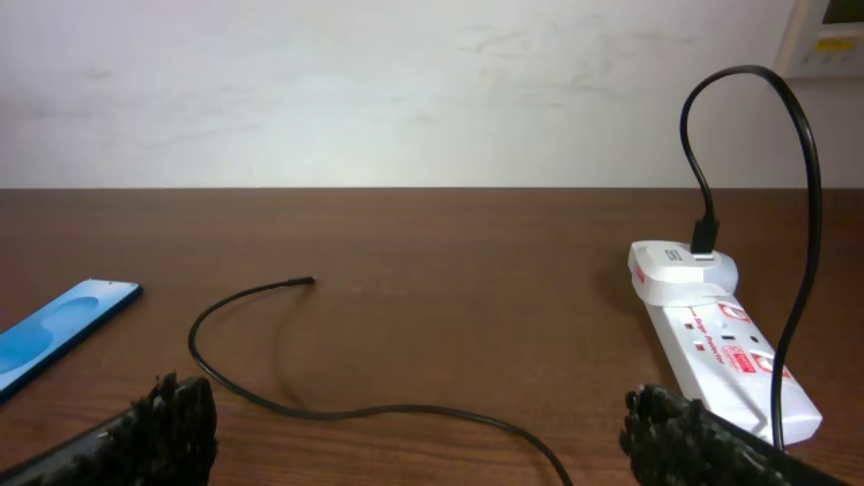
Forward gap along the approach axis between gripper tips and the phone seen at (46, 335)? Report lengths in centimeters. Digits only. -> 23.5
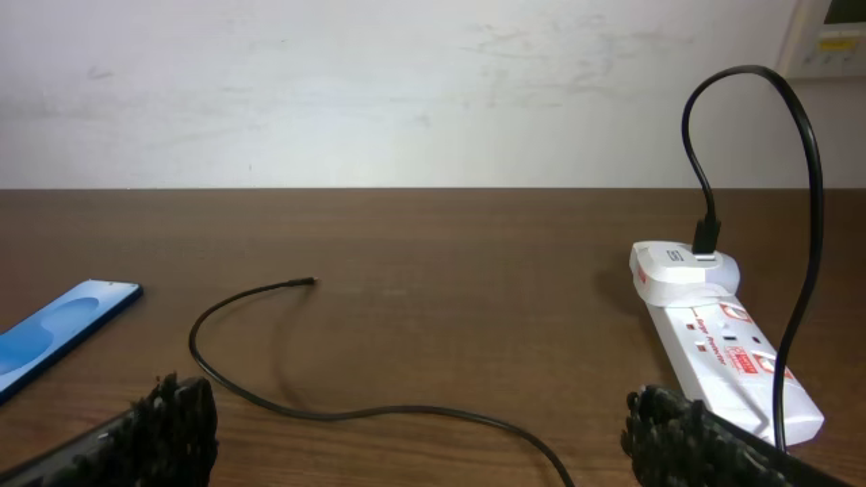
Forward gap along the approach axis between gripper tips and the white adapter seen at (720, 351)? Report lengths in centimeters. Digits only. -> 17.0
